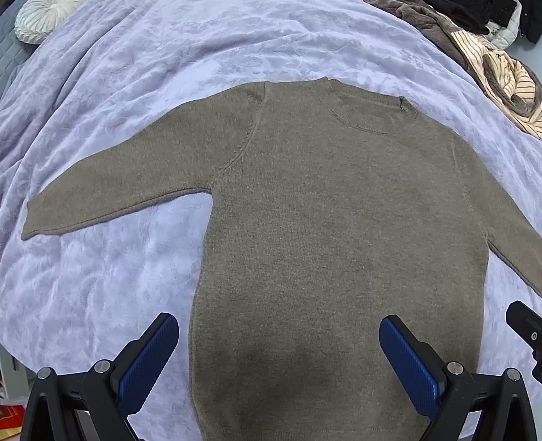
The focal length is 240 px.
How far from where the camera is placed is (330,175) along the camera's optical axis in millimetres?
297

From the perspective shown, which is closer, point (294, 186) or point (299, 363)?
point (299, 363)

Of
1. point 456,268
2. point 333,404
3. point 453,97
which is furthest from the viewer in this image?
point 453,97

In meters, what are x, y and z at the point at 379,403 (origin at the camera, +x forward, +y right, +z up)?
(0.201, 0.129, -0.212)

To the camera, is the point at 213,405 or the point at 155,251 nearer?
the point at 213,405

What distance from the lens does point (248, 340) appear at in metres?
0.233

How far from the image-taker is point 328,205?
0.286 m

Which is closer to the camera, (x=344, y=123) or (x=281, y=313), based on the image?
(x=281, y=313)

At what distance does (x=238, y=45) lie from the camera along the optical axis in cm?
36.4

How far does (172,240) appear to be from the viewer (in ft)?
0.901

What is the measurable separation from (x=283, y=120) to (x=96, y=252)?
0.315m

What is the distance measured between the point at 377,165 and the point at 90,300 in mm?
438

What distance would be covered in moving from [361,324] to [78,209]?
1.359 ft

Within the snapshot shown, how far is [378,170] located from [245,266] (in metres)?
0.216

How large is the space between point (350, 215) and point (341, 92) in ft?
0.660

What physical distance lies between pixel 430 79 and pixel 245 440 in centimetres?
65.6

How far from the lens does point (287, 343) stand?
232 millimetres

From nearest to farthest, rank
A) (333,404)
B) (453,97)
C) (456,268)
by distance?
(333,404), (456,268), (453,97)

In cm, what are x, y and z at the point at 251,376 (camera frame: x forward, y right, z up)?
(22.0, -2.2, -16.7)

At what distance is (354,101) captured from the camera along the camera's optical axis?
0.326 meters

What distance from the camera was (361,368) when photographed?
22.0 centimetres

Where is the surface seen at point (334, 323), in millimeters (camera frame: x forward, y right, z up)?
(239, 69, -111)

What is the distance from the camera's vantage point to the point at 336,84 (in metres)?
0.331
